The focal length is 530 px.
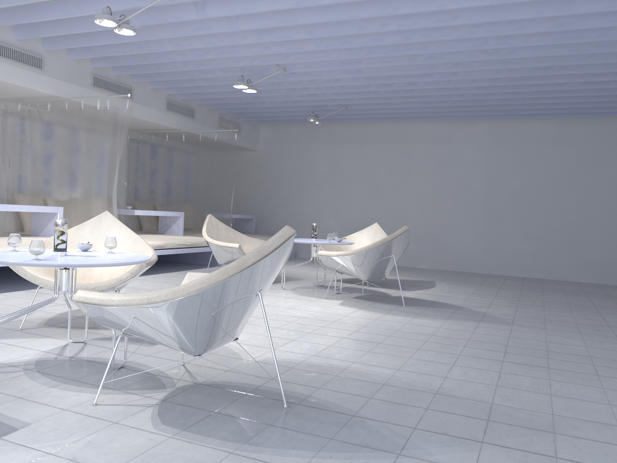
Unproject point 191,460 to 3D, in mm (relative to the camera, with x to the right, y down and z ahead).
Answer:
(-375, 734, 1712)

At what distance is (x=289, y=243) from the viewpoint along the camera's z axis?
7.27 ft

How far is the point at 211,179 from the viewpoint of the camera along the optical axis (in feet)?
25.7

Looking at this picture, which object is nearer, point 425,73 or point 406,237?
point 406,237

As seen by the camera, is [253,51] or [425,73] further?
[425,73]

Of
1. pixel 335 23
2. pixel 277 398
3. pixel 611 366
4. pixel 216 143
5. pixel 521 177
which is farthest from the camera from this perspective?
pixel 521 177

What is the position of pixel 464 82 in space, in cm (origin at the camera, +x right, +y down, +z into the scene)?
(188, -179, 645)

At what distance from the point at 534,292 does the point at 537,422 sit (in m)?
4.81

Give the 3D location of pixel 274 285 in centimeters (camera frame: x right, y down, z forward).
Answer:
(-38, 60, 598)

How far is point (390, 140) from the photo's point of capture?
9414 millimetres

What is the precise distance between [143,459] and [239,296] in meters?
0.68

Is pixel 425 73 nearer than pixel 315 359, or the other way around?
pixel 315 359

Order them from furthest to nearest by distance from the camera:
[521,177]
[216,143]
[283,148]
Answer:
[283,148], [521,177], [216,143]

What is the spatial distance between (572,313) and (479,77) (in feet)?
9.05

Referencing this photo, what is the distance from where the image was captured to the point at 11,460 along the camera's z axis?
165cm

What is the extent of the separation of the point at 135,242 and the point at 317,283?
2.93 meters

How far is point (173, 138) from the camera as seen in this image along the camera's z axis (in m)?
8.11

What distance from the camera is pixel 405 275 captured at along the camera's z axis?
7.86 meters

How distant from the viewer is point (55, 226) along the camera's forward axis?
2.69 m

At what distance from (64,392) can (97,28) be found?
13.0 feet

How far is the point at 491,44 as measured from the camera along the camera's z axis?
5001 millimetres

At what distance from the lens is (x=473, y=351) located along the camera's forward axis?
11.1 feet

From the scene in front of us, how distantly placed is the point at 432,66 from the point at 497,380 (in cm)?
409
